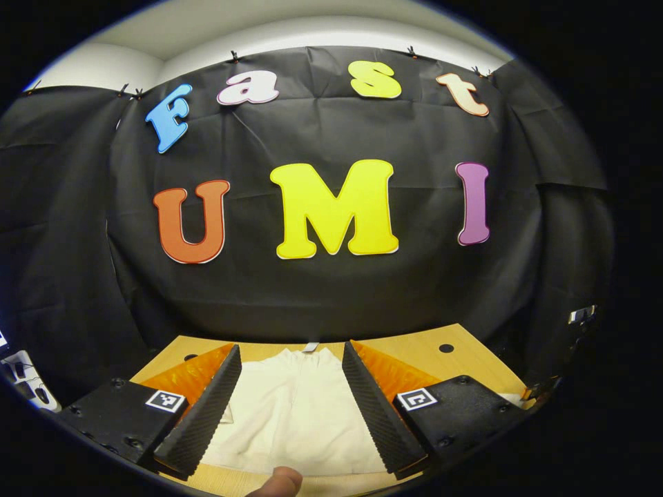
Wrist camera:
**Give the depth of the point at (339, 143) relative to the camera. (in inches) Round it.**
22 inches.

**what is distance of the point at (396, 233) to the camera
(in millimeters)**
That's 607 millimeters.

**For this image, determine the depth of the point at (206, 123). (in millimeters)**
It's about 543 millimeters away.

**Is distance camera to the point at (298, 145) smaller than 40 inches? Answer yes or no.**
Yes.

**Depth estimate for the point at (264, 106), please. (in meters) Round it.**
Roughly 0.54 meters.

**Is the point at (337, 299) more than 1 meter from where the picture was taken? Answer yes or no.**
No.

